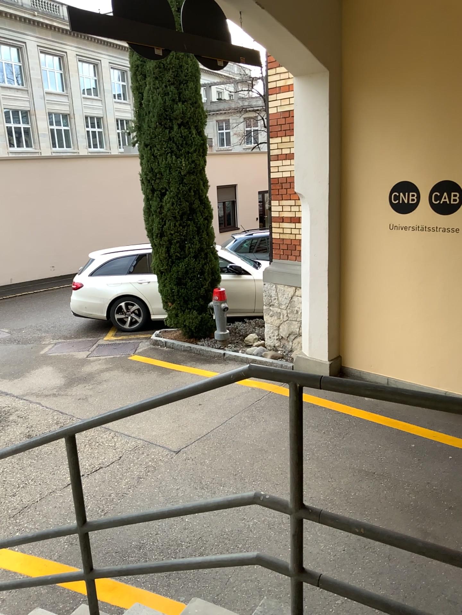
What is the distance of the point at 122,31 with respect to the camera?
3.50 m

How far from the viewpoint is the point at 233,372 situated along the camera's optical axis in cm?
165

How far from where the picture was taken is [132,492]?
3986 mm

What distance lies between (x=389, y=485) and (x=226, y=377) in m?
2.85

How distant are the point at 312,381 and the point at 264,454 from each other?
10.4 ft

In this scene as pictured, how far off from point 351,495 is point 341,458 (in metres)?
0.50

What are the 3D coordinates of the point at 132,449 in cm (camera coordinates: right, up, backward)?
(-90, -136, -468)

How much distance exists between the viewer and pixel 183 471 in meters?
4.27

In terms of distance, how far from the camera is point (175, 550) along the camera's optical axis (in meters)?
3.31

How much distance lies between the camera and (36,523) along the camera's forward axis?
3715mm

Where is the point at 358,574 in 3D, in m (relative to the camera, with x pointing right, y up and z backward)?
(0.79, -1.68, -3.14)

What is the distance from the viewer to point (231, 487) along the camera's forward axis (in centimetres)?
399

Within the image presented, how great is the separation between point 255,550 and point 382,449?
172cm

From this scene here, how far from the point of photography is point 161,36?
12.4 ft

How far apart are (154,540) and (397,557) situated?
1.58m

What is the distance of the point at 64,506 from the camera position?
3.95 m

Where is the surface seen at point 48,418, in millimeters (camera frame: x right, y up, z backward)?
(-1681, -1086, -4719)
